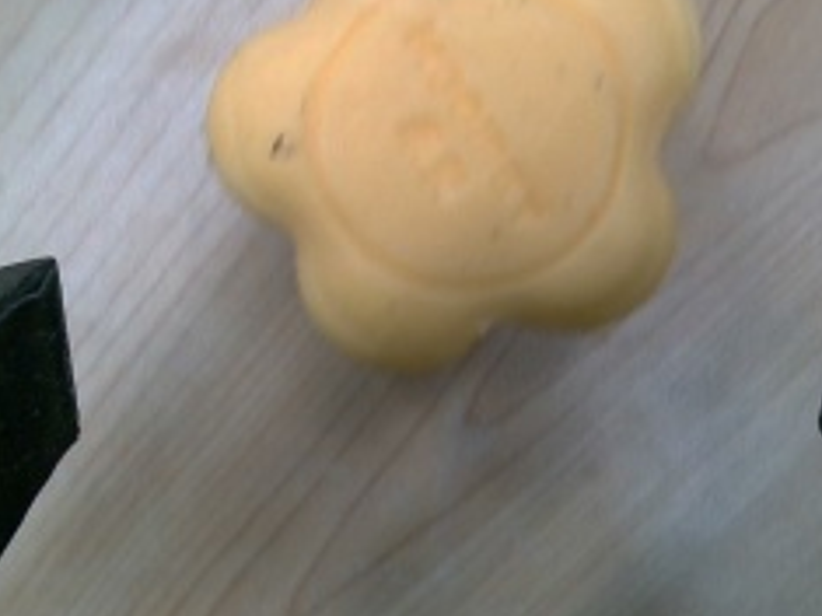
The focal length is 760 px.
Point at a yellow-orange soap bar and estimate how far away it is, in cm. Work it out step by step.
Pixel: (442, 117)
Edge pixels: (241, 52), (674, 223)
Size in pixels = √((674 − 241)² + (223 − 52)²) = 466 px
True size ≈ 5.8 cm
Distance = focal length × true size ÷ size in pixels = 760 × 5.8 ÷ 466 = 9.5 cm
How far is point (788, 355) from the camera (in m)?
0.128
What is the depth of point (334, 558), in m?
0.139
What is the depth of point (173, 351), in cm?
13.4
